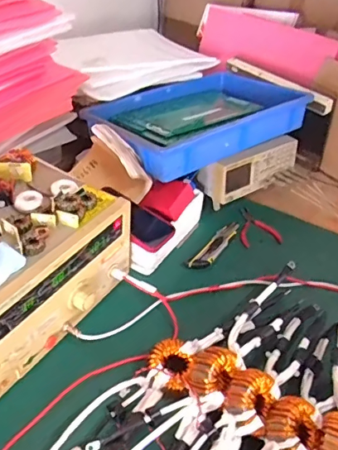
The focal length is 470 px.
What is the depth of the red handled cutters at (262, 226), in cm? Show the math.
Edges: (239, 236), (282, 236)
Physical span parallel to the image plane ≈ 8.8 cm
Span in pixels = 282 − 239 = 43 px
Distance = focal length × physical span ÷ span in pixels = 470 × 8.8 ÷ 43 = 96.2 cm
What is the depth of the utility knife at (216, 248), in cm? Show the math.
Edges: (238, 223), (193, 269)
Physical span parallel to the image plane ≈ 12.4 cm
Span in pixels = √((238 − 193)² + (269 − 223)²) = 64 px
Distance = focal length × physical span ÷ span in pixels = 470 × 12.4 ÷ 64 = 91.1 cm
